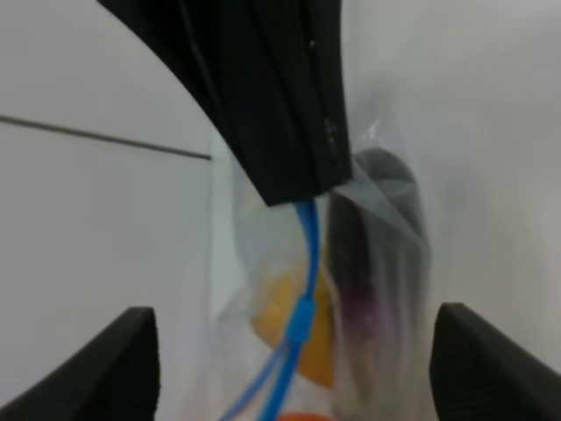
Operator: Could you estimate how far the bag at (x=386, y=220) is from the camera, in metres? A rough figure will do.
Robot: Around 0.26 m
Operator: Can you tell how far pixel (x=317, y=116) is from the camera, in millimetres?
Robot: Around 122 mm
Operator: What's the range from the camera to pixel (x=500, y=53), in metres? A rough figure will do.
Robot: Around 0.22 m
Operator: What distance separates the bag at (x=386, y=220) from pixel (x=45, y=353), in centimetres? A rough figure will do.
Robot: Around 28 cm
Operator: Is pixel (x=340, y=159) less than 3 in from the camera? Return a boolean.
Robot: False
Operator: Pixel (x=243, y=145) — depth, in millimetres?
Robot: Around 130 mm
